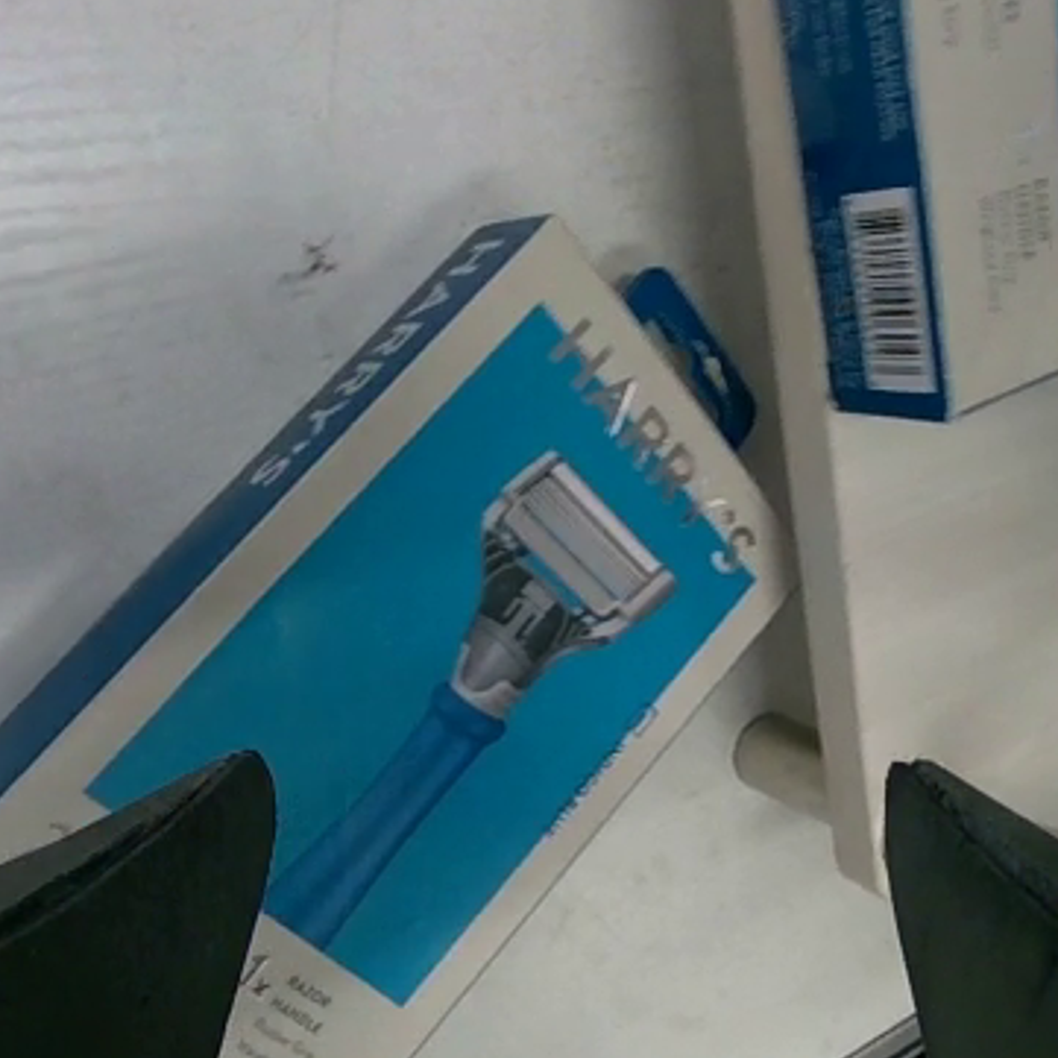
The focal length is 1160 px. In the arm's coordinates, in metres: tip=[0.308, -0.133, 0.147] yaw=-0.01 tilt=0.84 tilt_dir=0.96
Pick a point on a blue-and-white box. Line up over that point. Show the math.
Blue-and-white box: at (499, 558)
Where the gripper would land: (332, 633)
Offset right in the image ≈ 0.037 m
Offset up in the image ≈ 0.012 m
Image right, in the arm's axes = (cos(yaw), sin(yaw)) = (cos(-0.01), sin(-0.01)) = (1.000, -0.010)
Image up, in the arm's axes = (-sin(yaw), cos(yaw)) = (0.010, 1.000)
Move = offset right × image right + offset up × image up = 0.037 × (1.000, -0.010) + 0.012 × (0.010, 1.000) = (0.037, 0.012) m
Goal = tip + move = (0.308, -0.133) + (0.037, 0.012) = (0.345, -0.121) m
Distance to move = √(0.037² + 0.012²) = 0.039 m
Lined up before moving (within 0.02 m)? 0.039 ≥ 0.02, so no
